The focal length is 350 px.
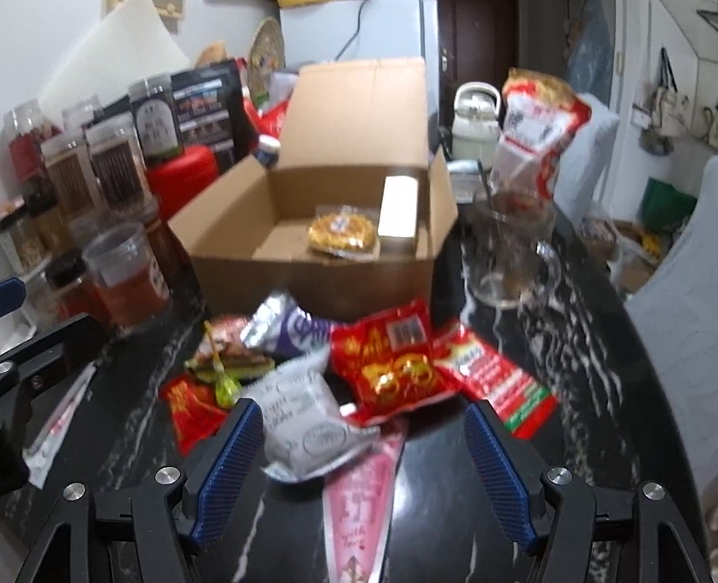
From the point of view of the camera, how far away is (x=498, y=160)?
45.1 cm

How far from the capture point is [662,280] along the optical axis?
513 millimetres

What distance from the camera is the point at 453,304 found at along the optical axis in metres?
0.36

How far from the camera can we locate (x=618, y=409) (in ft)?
0.79

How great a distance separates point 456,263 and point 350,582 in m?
0.37

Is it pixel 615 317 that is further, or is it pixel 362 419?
pixel 615 317

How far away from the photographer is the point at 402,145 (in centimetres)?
47.0

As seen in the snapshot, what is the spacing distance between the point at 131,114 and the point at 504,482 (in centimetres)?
46.5

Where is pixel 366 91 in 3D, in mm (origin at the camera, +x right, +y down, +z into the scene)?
(11, -330, 511)

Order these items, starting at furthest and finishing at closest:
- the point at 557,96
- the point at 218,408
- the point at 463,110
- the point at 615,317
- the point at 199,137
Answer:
the point at 463,110 → the point at 199,137 → the point at 557,96 → the point at 615,317 → the point at 218,408

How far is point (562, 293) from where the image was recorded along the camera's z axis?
0.37 metres

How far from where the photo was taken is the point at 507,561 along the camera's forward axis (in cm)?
16.3

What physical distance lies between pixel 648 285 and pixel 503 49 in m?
3.58

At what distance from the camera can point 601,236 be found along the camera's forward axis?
1.47m

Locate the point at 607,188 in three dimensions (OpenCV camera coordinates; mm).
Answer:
(1466, -634, 1641)

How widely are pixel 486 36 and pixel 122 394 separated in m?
4.09

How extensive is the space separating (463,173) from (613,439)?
1.766 ft

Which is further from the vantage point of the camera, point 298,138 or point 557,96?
point 298,138

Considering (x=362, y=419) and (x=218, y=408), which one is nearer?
(x=362, y=419)

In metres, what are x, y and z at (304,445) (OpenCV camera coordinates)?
(-0.035, 0.098, 0.207)

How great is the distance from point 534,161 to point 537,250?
0.17m

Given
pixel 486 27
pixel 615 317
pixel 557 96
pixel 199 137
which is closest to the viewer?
pixel 615 317

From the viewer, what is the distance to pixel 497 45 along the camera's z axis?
284.9 centimetres
